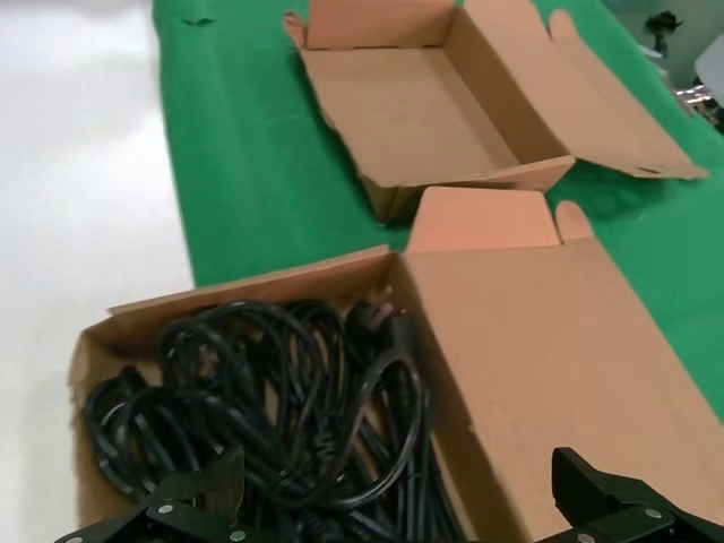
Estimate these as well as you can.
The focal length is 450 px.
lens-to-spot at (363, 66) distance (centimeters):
48.4
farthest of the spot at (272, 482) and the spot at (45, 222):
spot at (45, 222)
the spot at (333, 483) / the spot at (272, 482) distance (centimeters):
3.2
